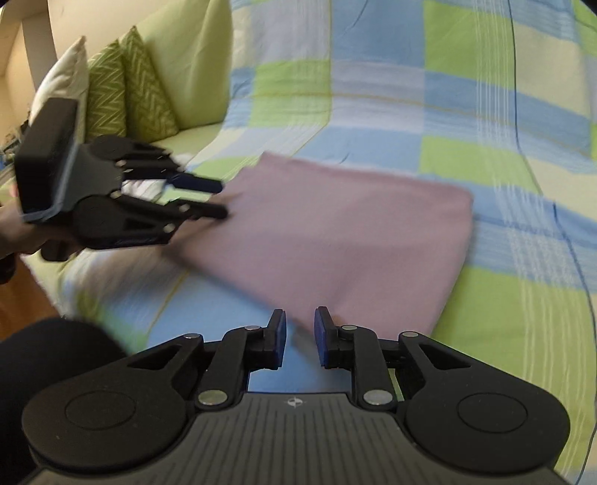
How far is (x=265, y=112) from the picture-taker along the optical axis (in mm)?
525

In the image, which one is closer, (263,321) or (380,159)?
(263,321)

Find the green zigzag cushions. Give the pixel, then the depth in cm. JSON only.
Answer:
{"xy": [131, 93], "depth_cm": 60.0}

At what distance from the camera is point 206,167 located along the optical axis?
0.42 metres

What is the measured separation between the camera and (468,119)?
379 mm

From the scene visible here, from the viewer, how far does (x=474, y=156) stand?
0.32 meters

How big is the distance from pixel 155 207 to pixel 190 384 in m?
0.18

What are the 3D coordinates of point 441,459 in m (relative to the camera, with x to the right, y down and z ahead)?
(0.026, 0.037, 0.034)

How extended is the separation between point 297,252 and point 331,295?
0.05 meters

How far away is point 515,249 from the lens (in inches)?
7.53

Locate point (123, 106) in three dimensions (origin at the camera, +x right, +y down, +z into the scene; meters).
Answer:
(-0.485, -0.412, 0.597)

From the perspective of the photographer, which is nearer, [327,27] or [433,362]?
[433,362]

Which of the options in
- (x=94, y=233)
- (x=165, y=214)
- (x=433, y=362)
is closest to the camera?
(x=433, y=362)

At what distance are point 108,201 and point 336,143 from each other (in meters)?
0.33

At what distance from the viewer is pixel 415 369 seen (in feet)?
0.22

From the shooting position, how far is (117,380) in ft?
0.18

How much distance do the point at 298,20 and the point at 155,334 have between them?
56.4 centimetres

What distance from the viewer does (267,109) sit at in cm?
52.3
